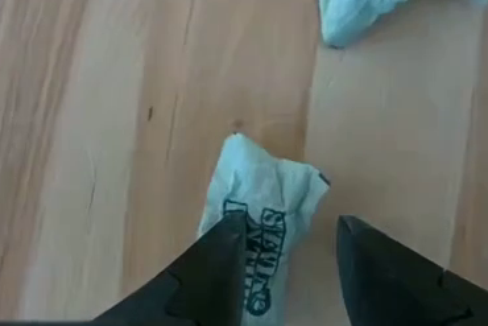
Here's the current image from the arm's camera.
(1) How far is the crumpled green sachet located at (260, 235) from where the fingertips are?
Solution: 12 millimeters
